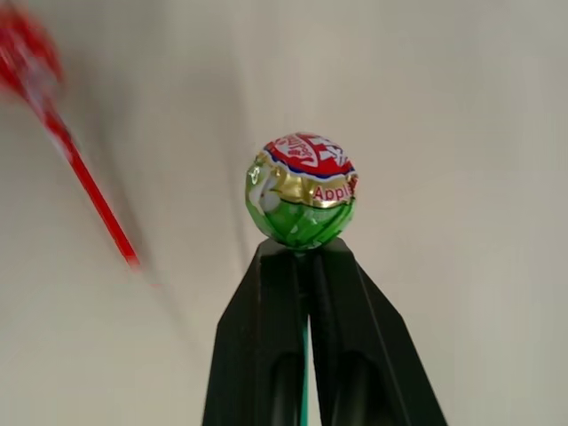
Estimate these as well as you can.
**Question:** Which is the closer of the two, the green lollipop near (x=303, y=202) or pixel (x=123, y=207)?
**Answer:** Should be the green lollipop near (x=303, y=202).

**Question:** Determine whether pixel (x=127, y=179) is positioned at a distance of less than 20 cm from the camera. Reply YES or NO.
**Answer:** YES

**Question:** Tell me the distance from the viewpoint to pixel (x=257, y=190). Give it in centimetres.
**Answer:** I'd say 8.0 cm.

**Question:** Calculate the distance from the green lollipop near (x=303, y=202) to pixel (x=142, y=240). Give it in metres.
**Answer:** Straight line: 0.084 m.

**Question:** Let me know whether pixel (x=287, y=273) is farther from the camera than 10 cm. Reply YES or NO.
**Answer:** NO

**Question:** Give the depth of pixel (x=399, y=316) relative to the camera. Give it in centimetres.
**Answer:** The depth is 6.7 cm.

